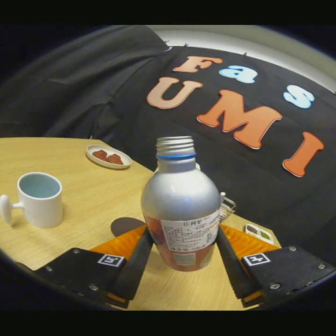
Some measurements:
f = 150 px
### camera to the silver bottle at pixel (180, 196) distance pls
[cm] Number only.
9.5

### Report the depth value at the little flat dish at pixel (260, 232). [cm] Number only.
52.7

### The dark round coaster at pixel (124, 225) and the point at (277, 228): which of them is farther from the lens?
point at (277, 228)

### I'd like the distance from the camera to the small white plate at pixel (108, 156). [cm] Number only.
61.7

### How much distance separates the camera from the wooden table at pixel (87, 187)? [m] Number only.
0.378

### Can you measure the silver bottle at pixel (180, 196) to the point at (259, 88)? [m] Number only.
0.863

